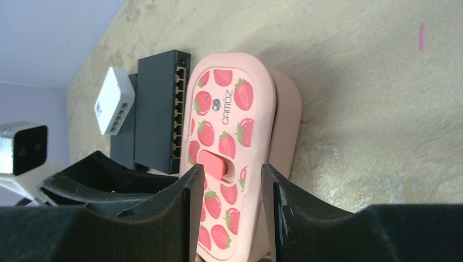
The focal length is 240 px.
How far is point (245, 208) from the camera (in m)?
0.18
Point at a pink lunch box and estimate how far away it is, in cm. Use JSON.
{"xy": [240, 136], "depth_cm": 18.3}
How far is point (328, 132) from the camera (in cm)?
19.0
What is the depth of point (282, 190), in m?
0.10
